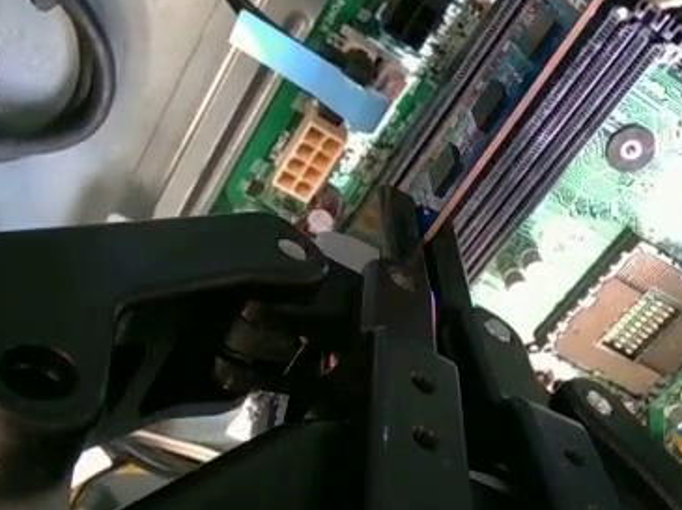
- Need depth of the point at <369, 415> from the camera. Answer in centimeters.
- 8.3 centimeters
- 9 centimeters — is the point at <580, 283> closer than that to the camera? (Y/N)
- N
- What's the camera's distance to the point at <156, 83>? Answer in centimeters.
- 18.8 centimeters
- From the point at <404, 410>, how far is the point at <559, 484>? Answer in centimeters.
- 2.0 centimeters
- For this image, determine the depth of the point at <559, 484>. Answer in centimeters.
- 8.3 centimeters
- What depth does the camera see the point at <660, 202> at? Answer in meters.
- 0.184 meters
